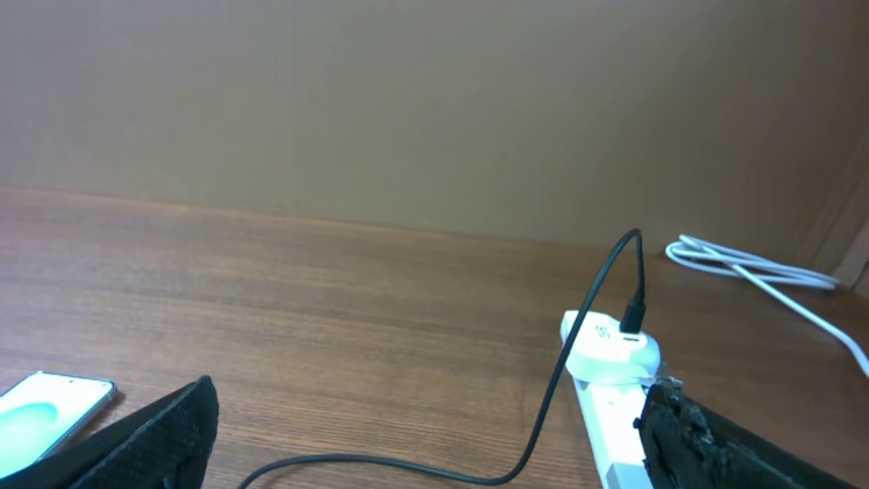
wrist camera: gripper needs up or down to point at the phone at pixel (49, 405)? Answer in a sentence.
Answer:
It's down.
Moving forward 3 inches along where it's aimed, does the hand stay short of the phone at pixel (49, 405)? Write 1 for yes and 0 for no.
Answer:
1
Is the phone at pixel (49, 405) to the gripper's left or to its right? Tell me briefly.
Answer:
Easy: left.
